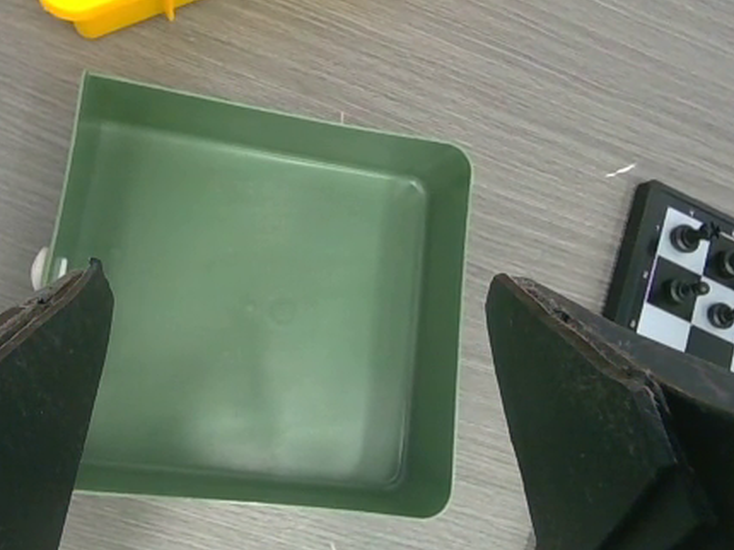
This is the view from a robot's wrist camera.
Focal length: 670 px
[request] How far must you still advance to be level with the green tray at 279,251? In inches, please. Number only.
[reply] 5.4
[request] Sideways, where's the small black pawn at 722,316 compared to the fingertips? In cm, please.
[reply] 24.7 right
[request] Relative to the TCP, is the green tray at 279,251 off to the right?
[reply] No.
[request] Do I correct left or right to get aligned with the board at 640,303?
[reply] right
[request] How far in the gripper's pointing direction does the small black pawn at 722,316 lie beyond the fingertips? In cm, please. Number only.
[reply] 12.1
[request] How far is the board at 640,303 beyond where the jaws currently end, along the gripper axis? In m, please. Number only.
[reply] 0.125
